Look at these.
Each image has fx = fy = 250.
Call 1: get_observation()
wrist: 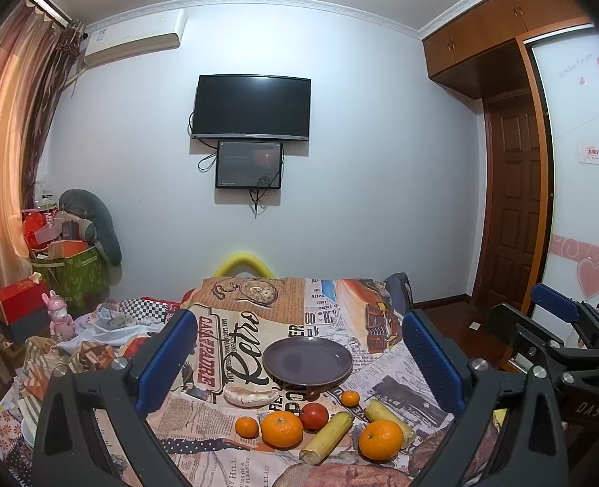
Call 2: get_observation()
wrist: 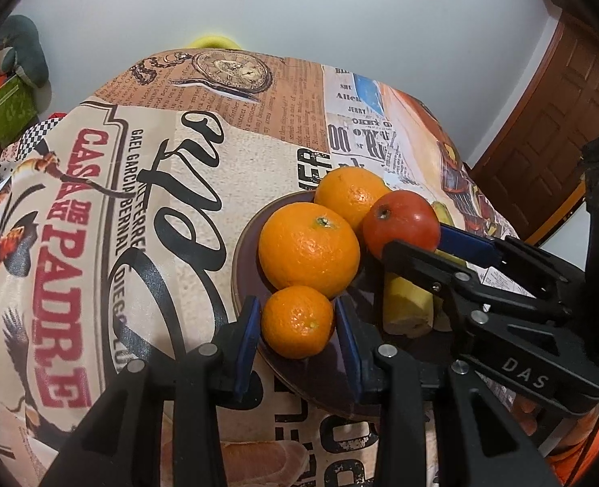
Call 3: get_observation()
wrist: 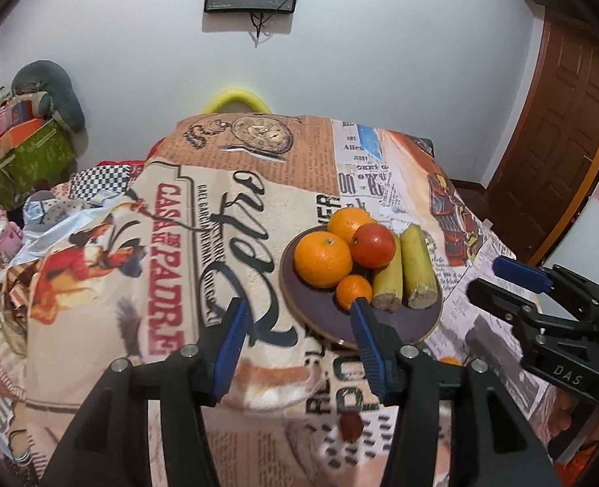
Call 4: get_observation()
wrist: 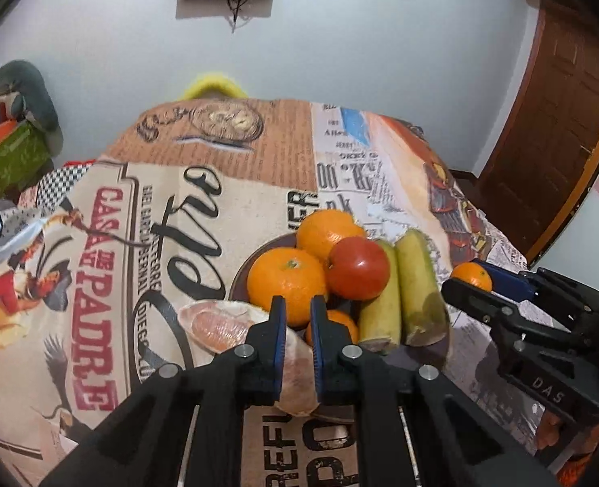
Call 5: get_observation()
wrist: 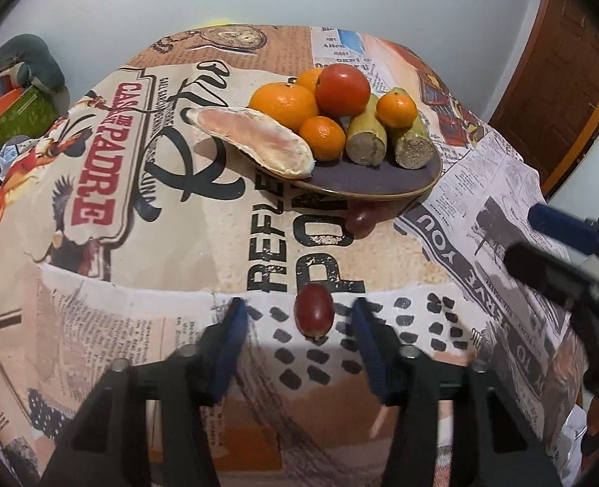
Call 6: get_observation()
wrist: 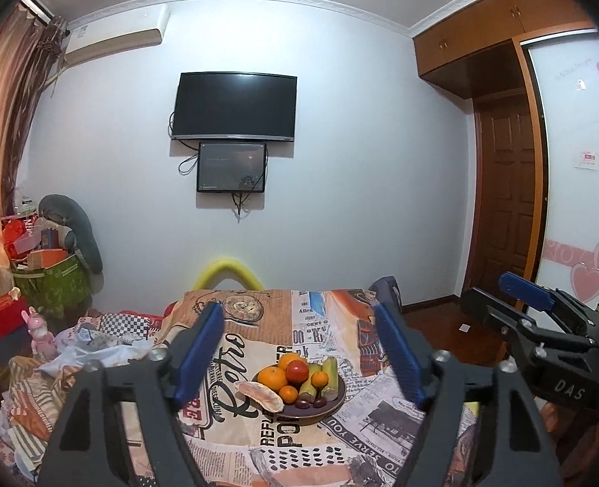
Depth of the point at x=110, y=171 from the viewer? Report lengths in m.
1.16 m
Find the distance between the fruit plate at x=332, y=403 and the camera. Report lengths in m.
0.40 m
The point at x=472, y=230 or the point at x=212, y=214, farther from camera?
The point at x=472, y=230
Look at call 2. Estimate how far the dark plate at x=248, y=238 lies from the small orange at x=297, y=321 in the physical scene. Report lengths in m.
0.07 m
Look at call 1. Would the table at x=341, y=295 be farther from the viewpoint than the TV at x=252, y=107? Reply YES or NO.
NO
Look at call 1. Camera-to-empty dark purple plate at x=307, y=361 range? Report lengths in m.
0.50 m
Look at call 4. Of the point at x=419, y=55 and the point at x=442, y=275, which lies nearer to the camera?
The point at x=442, y=275
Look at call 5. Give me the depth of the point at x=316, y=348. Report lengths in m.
0.12 m
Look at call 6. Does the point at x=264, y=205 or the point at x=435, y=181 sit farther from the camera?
The point at x=435, y=181
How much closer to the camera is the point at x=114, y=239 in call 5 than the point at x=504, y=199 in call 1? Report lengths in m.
1.44 m
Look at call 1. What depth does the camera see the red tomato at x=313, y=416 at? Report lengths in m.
0.31 m
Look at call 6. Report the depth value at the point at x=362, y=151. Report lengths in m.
1.56 m
